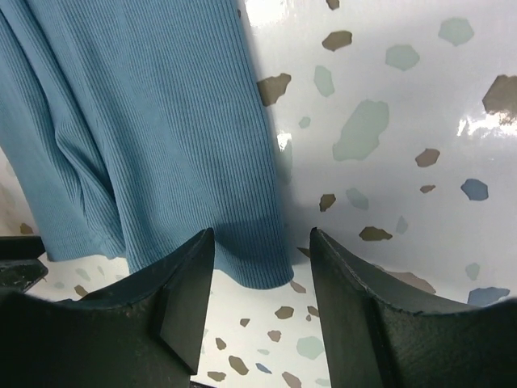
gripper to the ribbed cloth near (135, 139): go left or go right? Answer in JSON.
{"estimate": "left"}
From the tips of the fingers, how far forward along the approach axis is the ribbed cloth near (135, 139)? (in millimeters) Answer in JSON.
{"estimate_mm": 42}
